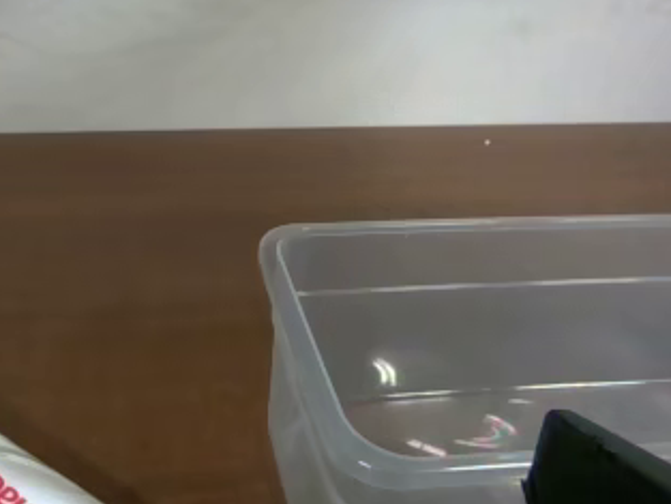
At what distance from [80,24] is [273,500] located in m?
0.413

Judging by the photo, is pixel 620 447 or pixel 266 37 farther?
pixel 266 37

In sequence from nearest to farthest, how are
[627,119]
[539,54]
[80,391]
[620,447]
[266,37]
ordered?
[620,447]
[80,391]
[266,37]
[539,54]
[627,119]

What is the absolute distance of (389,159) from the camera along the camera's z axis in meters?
0.619

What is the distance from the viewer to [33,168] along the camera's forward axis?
20.11 inches

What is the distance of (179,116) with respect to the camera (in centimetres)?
60.4

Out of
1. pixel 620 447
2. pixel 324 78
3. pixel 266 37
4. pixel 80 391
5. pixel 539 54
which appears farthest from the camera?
pixel 539 54

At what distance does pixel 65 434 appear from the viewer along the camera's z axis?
30.7 cm

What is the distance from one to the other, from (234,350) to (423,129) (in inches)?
15.03

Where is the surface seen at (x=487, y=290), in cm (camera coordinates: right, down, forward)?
(6.8, 1.7, 34.1)

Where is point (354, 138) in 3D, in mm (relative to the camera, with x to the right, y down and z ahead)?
(15, -104, 646)

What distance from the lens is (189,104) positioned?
0.601 metres

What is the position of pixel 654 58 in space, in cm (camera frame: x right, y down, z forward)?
(30.7, -19.1, 73.8)

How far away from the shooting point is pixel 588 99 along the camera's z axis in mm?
739

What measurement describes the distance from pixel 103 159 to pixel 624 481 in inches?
20.35

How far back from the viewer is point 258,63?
60.2cm

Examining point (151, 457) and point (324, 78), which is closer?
point (151, 457)

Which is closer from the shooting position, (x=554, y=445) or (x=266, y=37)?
(x=554, y=445)

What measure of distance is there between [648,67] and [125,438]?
0.645 metres

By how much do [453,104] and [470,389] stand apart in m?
0.381

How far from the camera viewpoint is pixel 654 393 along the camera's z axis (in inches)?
15.93

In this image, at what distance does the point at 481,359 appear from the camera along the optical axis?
1.200 ft

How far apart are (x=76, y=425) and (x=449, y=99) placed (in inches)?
19.36
